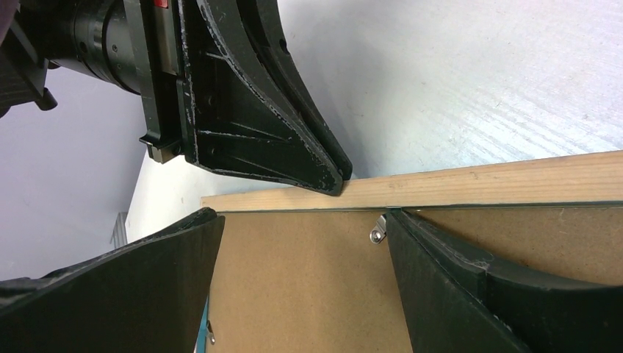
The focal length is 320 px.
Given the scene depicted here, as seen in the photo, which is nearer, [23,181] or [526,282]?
[526,282]

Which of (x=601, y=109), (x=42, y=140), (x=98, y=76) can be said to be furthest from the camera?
(x=42, y=140)

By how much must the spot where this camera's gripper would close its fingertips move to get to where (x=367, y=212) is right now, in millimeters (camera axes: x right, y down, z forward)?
(34, 1, 17)

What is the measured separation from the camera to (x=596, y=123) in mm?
108

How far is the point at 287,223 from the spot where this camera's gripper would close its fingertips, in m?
0.07

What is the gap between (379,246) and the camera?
15.9 centimetres

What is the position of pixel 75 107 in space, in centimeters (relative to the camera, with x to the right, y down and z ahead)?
(-39.4, -11.5, 53.2)

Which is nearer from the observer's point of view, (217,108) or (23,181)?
(217,108)

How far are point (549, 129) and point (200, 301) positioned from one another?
148 mm

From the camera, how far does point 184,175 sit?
0.42 m

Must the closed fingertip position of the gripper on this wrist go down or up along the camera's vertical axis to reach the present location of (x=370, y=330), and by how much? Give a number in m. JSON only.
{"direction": "down", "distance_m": 0.059}

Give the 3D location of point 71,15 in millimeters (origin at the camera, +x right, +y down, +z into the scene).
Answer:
(-137, -93, 182)

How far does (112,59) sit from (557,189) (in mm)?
214

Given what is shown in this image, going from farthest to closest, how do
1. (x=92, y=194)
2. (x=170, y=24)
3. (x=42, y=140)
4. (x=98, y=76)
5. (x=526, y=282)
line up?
(x=92, y=194), (x=42, y=140), (x=98, y=76), (x=170, y=24), (x=526, y=282)

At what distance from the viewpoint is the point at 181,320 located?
0.10m

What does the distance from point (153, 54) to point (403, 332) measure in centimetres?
17.6

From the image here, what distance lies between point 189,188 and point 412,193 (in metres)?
0.32

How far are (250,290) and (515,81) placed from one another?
218mm

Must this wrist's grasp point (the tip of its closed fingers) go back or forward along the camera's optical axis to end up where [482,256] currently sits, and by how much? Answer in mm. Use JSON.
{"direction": "back", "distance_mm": 62}

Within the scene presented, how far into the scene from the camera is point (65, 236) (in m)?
0.66

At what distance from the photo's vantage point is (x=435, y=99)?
0.15 m

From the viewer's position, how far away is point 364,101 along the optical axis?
19.0 centimetres

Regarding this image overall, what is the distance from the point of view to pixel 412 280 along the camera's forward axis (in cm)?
11.5

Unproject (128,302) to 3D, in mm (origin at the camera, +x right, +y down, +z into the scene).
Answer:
(-43, 30, 75)

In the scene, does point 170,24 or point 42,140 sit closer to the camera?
point 170,24

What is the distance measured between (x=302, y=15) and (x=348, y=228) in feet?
0.57

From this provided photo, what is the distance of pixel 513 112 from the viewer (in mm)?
128
